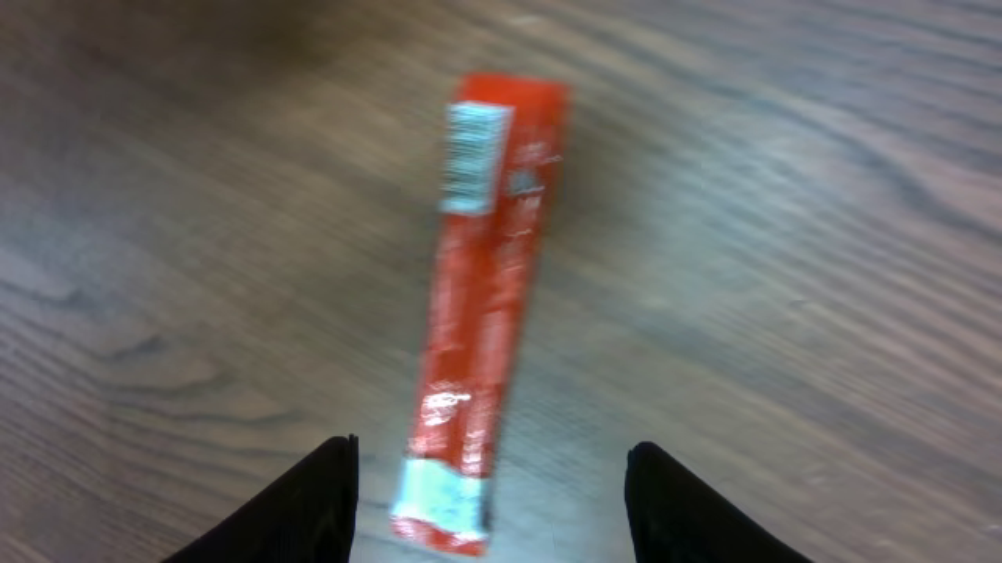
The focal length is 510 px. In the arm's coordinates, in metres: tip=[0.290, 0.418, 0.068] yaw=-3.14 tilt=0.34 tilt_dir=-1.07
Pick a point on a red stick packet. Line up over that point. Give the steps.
Red stick packet: at (506, 110)
Going straight down, the gripper lands at: (534, 358)
Gap right in the image ≈ -0.010 m
Gap up in the image ≈ 0.078 m
Image right, in the arm's axes = (cos(yaw), sin(yaw)) = (cos(-3.14), sin(-3.14)) = (-1.000, -0.002)
Image up, in the arm's axes = (-sin(yaw), cos(yaw)) = (0.002, -1.000)
Move = gap right · image right + gap up · image up = -0.010 · (-1.000, -0.002) + 0.078 · (0.002, -1.000) = (0.010, -0.078) m
Goal = tip + move = (0.290, 0.418) + (0.010, -0.078) = (0.300, 0.340) m
Distance to move = √(0.010² + (-0.078)²) = 0.079 m
Lined up to begin with (within 0.02 m)? 0.079 ≥ 0.02, so no
